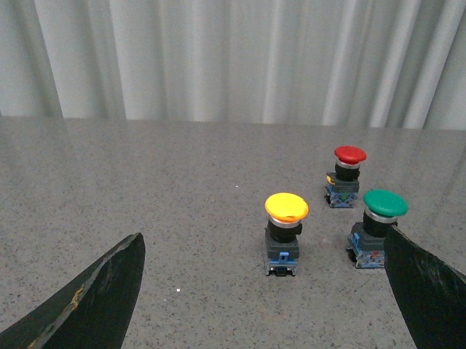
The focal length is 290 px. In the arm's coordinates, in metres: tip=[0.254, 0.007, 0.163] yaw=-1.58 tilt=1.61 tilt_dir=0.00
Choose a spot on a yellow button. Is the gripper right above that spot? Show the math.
Yellow button: at (284, 233)
Going straight down, the gripper lands: below the picture
Error right in the picture ~ 0.040 m
Error up in the picture ~ 0.124 m
Picture right, in the arm's axes = (cos(yaw), sin(yaw)) = (cos(-1.58), sin(-1.58)) = (-0.009, -1.000)
Picture up, in the arm's axes = (-sin(yaw), cos(yaw)) = (1.000, -0.009)
Move = error right * picture right + error up * picture up = 0.040 * (-0.009, -1.000) + 0.124 * (1.000, -0.009) = (0.124, -0.041) m
Target = tip + move = (0.254, 0.007) + (0.124, -0.041) = (0.378, -0.034) m
Distance to move = sqrt(0.124**2 + (-0.041)**2) = 0.131 m
Lined up (within 0.02 m)? 0.131 >= 0.02, so no
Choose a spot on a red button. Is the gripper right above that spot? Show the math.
Red button: at (347, 175)
Going straight down, the gripper lands: below the picture
Error right in the picture ~ 0.137 m
Error up in the picture ~ 0.241 m
Picture right, in the arm's axes = (cos(yaw), sin(yaw)) = (cos(-1.58), sin(-1.58)) = (-0.009, -1.000)
Picture up, in the arm's axes = (-sin(yaw), cos(yaw)) = (1.000, -0.009)
Move = error right * picture right + error up * picture up = 0.137 * (-0.009, -1.000) + 0.241 * (1.000, -0.009) = (0.240, -0.139) m
Target = tip + move = (0.254, 0.007) + (0.240, -0.139) = (0.494, -0.132) m
Distance to move = sqrt(0.240**2 + (-0.139)**2) = 0.277 m
Lined up (within 0.02 m)? 0.277 >= 0.02, so no
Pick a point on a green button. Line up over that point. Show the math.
Green button: at (378, 229)
Going straight down, the gripper lands: below the picture
Error right in the picture ~ 0.129 m
Error up in the picture ~ 0.134 m
Picture right, in the arm's axes = (cos(yaw), sin(yaw)) = (cos(-1.58), sin(-1.58)) = (-0.009, -1.000)
Picture up, in the arm's axes = (-sin(yaw), cos(yaw)) = (1.000, -0.009)
Move = error right * picture right + error up * picture up = 0.129 * (-0.009, -1.000) + 0.134 * (1.000, -0.009) = (0.133, -0.130) m
Target = tip + move = (0.254, 0.007) + (0.133, -0.130) = (0.387, -0.123) m
Distance to move = sqrt(0.133**2 + (-0.130)**2) = 0.186 m
Lined up to begin with (within 0.02 m)? 0.186 >= 0.02, so no
